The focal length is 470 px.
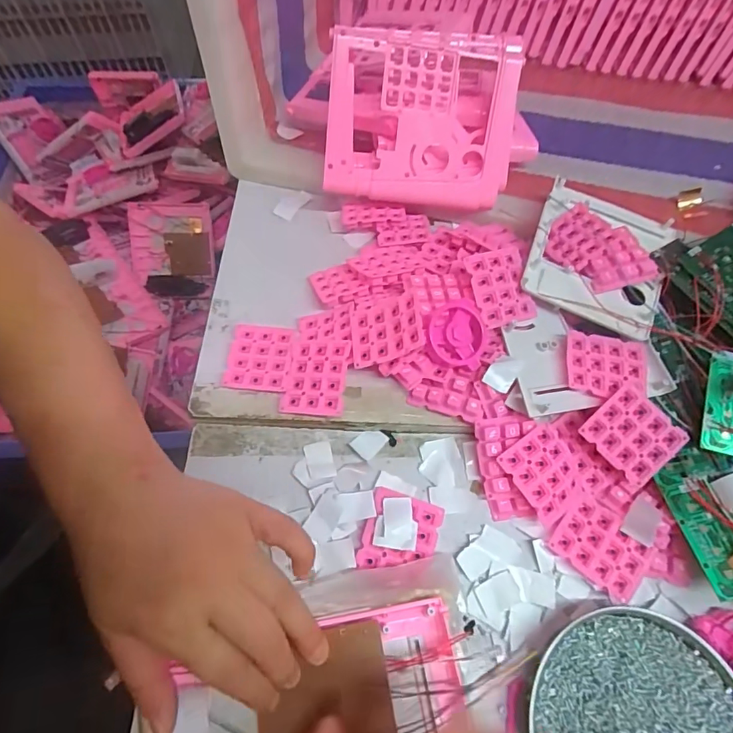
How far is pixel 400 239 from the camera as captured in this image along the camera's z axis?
44.1cm

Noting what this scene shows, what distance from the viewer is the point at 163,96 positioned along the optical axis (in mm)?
911

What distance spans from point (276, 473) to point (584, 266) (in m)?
0.300

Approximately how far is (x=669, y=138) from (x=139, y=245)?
0.796m

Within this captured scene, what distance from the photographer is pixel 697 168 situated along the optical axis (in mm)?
492

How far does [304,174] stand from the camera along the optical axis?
487 millimetres

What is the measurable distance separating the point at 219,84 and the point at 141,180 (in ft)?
1.562

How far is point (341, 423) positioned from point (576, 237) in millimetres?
256

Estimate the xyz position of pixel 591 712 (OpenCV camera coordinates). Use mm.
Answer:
(139, 213, 289)

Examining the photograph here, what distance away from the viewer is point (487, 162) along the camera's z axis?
0.427m

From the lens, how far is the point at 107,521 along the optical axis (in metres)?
0.239

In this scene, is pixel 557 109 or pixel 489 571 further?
pixel 557 109

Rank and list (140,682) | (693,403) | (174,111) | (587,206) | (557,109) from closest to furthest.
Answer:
(140,682)
(693,403)
(587,206)
(557,109)
(174,111)

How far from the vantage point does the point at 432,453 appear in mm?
365

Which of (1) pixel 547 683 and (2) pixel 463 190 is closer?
(1) pixel 547 683

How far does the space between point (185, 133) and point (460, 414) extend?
77.7 cm

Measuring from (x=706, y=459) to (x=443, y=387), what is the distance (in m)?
0.192

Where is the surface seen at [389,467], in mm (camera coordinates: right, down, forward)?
(18, 78, 363)

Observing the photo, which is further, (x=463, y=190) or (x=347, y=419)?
(x=463, y=190)

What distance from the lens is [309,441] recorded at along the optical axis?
1.215 feet

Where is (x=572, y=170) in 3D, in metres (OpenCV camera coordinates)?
(0.215, -0.204, 0.490)

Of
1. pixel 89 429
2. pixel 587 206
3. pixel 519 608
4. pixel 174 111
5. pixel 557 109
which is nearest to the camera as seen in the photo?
pixel 89 429

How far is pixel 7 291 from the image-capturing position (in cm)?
28.3
